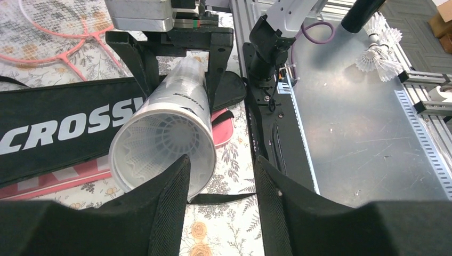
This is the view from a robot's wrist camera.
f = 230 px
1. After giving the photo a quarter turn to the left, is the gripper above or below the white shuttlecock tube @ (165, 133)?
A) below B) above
B
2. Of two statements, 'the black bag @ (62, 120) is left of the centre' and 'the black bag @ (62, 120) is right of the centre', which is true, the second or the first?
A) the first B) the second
A
